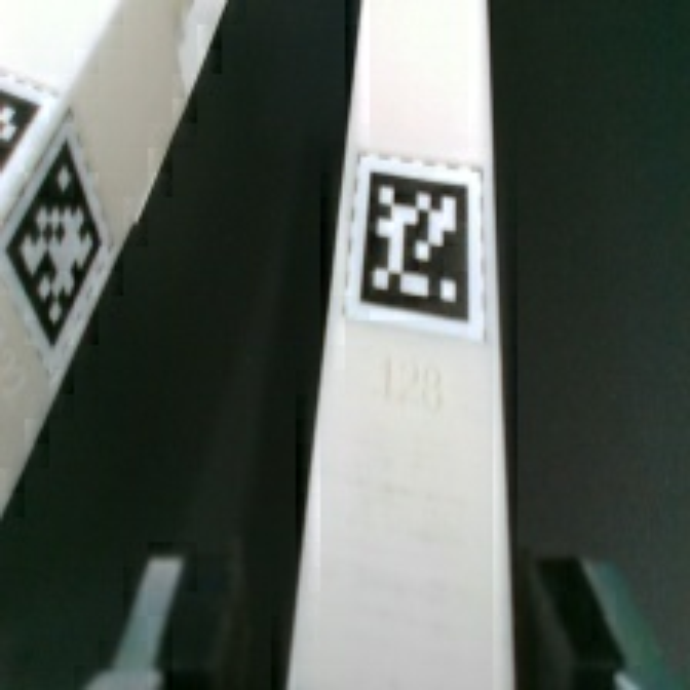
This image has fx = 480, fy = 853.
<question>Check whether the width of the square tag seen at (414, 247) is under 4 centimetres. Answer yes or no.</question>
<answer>yes</answer>
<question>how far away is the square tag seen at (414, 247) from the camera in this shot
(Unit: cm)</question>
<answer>about 9 centimetres</answer>
